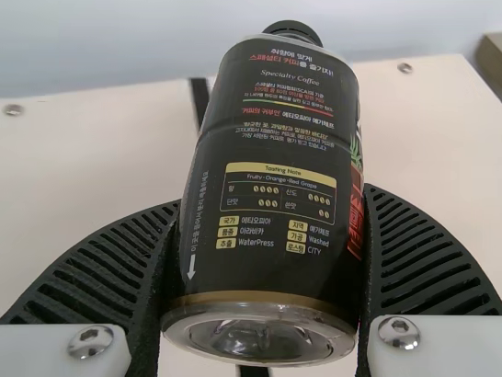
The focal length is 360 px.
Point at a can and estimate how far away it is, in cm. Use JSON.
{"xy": [267, 282], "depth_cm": 8.5}
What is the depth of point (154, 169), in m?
0.300
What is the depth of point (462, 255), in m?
0.087
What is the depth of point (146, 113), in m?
0.335
